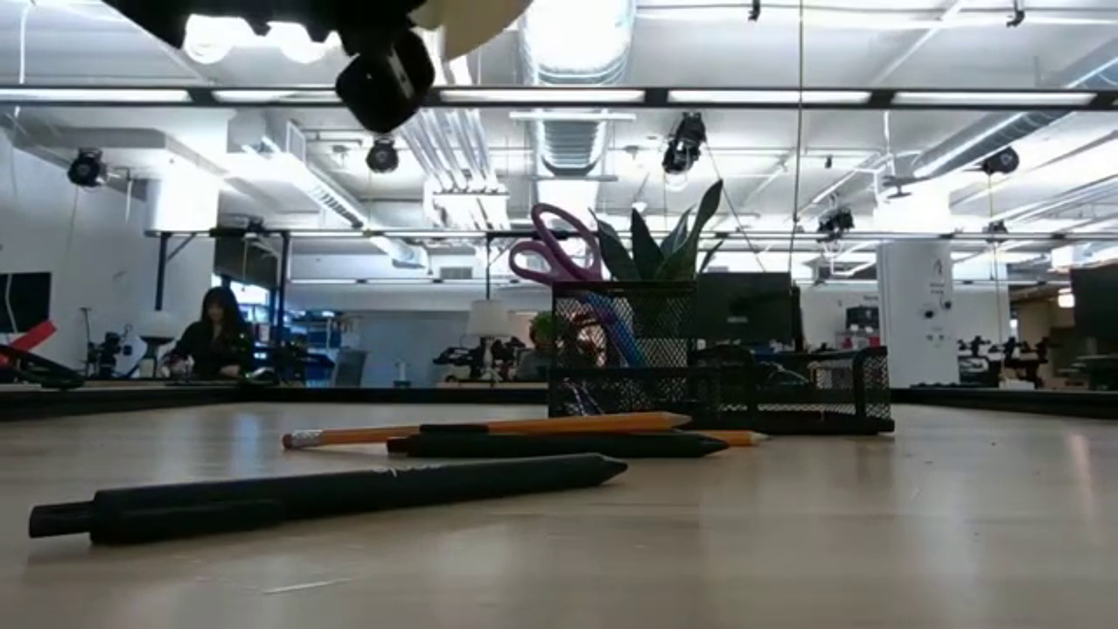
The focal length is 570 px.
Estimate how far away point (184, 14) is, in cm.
35.5
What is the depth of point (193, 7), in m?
0.341
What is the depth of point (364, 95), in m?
0.354
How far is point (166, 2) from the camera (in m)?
0.342
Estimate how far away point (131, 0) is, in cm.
32.7
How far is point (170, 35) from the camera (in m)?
0.350
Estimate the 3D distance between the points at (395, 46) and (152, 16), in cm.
13.9
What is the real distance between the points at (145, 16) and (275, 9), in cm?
8.6
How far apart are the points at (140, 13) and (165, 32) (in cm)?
1.6
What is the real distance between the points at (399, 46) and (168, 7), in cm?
13.5
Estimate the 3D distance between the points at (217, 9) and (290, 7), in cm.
6.1
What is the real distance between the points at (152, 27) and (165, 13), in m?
0.012
